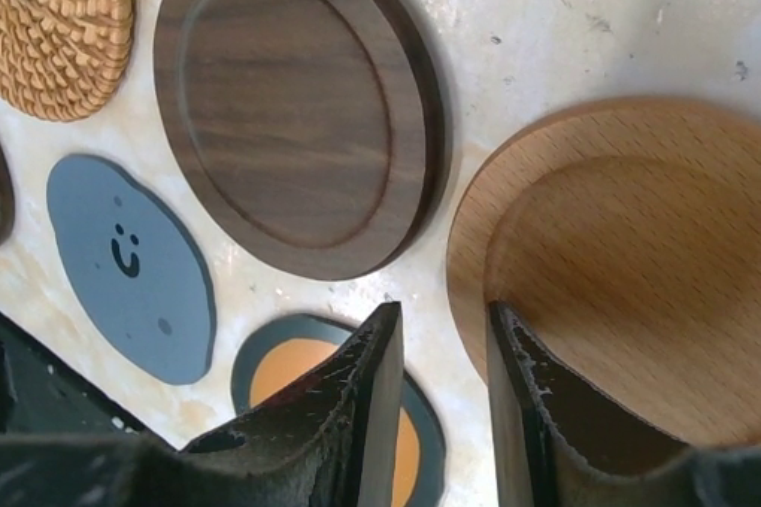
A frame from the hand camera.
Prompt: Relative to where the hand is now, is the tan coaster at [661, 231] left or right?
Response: right

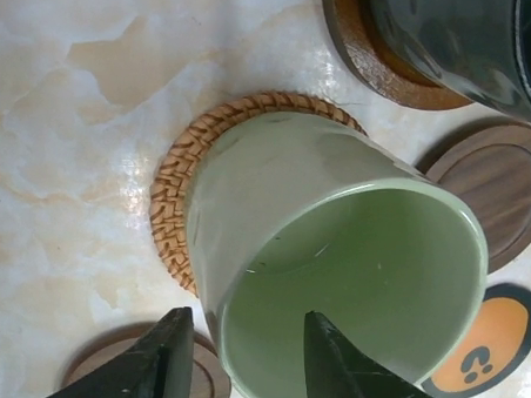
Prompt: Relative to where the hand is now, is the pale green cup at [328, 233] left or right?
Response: right

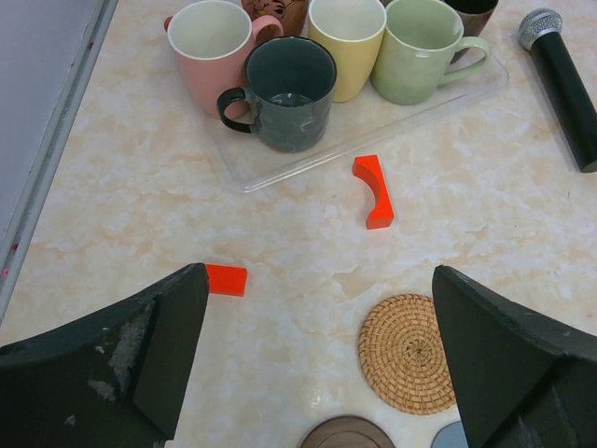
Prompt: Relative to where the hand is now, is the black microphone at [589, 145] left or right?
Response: right

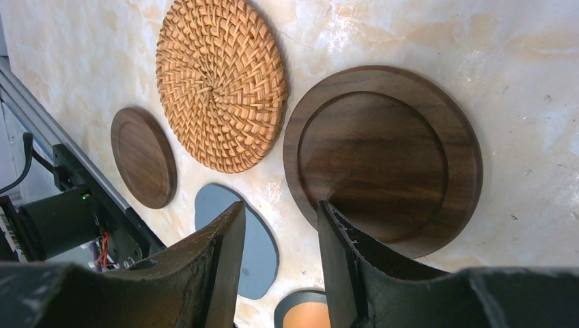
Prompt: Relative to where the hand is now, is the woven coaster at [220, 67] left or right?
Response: left

